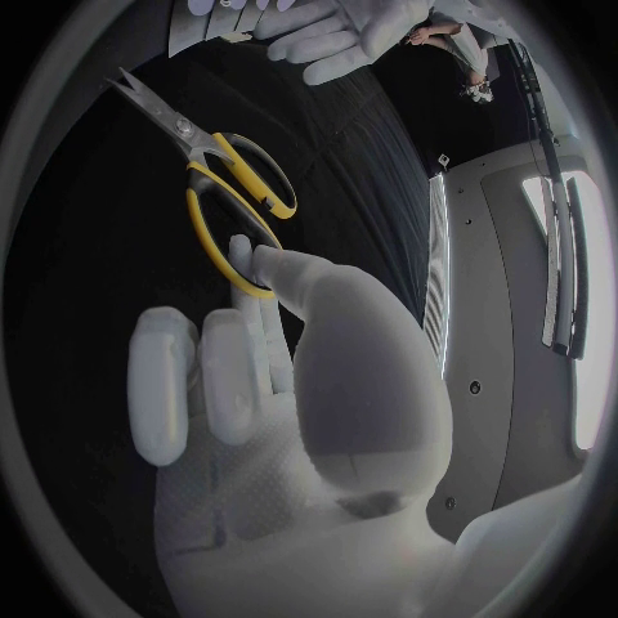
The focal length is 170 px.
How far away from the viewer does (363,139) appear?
90.4cm

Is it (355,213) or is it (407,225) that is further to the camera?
(407,225)

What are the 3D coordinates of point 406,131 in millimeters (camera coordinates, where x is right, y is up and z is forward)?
(1349, 1869, 1615)

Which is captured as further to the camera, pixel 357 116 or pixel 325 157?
pixel 357 116

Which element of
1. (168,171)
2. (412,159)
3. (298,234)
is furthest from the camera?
(412,159)

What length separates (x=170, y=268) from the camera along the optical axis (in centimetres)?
35.4

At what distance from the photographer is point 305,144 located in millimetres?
622

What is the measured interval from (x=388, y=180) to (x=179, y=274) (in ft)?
4.411

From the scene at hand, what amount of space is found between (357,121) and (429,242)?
127.3 centimetres

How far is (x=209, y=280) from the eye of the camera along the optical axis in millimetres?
411

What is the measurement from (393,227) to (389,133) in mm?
921

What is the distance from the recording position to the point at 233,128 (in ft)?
1.447

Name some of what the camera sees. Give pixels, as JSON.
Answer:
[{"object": "scissors", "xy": [249, 180]}]

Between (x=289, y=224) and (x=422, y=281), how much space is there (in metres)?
1.366

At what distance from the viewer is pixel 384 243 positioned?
3.161 feet

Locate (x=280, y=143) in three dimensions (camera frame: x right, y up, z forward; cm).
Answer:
(-9.2, 50.3, 54.9)

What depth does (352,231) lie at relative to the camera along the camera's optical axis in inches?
30.60

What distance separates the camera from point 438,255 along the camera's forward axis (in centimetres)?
141.3
